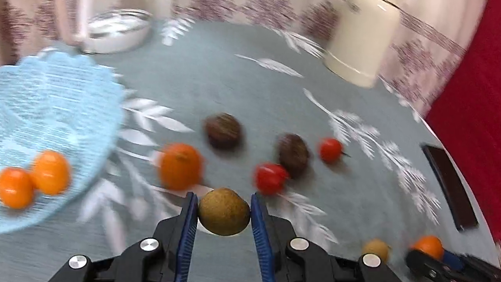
gripper aperture needed for the small yellow-green fruit near x=223, y=212?
[A] 2.6 cm [B] 4.0 cm
=> [A]
Check which of the light blue lattice basket near x=59, y=101 and the small yellow-green fruit near x=223, y=212 is farther from the camera.
[A] the small yellow-green fruit [B] the light blue lattice basket
=> [B]
Kindly provide the distance between the small yellow-green fruit near x=223, y=212 and the light blue lattice basket near x=59, y=101.
[A] 24.2 cm [B] 50.5 cm [C] 105.2 cm
=> [A]
